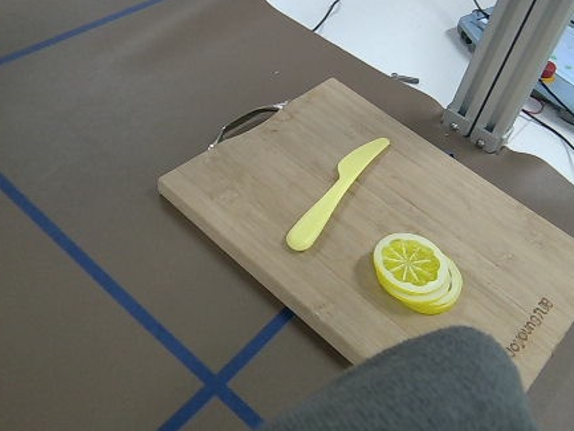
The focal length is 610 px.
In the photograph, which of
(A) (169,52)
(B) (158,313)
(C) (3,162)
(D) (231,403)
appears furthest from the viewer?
(A) (169,52)

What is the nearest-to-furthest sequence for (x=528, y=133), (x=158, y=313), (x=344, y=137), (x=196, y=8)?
(x=158, y=313) → (x=344, y=137) → (x=196, y=8) → (x=528, y=133)

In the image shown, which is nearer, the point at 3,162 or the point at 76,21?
the point at 3,162

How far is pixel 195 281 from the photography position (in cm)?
48.6

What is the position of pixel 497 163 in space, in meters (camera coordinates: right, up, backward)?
(0.216, 0.053, -0.620)

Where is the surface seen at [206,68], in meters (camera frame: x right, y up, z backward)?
(-0.088, 0.161, -0.664)

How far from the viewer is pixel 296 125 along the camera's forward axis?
60.1 centimetres

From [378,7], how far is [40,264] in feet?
2.468

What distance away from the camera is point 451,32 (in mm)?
1001

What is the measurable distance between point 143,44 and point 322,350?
1.335 ft

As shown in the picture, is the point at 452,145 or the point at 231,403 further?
the point at 452,145

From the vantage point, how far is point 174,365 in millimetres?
439

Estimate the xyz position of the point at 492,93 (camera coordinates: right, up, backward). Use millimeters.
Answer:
(203, 120, -594)

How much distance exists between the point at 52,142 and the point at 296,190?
0.743ft

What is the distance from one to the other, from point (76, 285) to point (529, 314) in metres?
0.354

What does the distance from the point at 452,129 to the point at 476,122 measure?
29mm

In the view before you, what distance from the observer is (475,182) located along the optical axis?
58.4 centimetres

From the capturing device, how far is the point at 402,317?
1.547ft

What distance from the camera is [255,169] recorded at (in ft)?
1.816

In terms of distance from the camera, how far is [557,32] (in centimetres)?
52.3

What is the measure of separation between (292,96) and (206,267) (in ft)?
0.794

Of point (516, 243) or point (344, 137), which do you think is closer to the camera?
point (516, 243)

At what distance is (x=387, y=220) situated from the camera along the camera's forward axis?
0.535 meters
